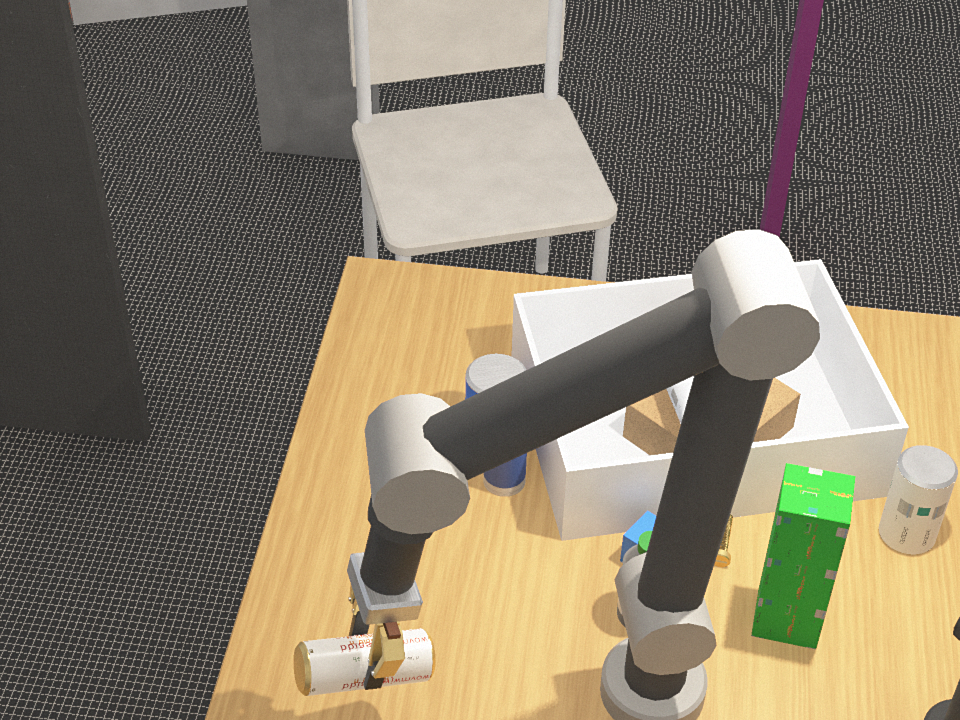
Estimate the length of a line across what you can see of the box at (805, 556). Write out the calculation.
True size ~ 7.5 cm
Edge pixels: (767, 548), (839, 564)
Size in pixels = sqrt((839 - 767)**2 + (564 - 548)**2) = 74 px
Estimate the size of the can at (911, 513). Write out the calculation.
True size ~ 13.0 cm
Edge pixels: (899, 551), (934, 447)
Size in pixels = sqrt((934 - 899)**2 + (551 - 447)**2) = 110 px
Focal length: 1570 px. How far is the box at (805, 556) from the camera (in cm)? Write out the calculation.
Depth = focal length * true size / size in pixels = 1570 * 7.5 / 74 = 159.1 cm
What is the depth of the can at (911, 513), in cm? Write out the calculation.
Depth = focal length * true size / size in pixels = 1570 * 13.0 / 110 = 185.5 cm
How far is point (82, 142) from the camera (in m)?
2.586
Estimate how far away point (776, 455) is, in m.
1.781
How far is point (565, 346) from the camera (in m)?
2.016
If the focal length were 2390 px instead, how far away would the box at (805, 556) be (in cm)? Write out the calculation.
Depth = focal length * true size / size in pixels = 2390 * 7.5 / 74 = 242.2 cm
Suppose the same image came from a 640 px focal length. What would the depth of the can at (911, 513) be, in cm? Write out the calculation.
Depth = focal length * true size / size in pixels = 640 * 13.0 / 110 = 75.6 cm
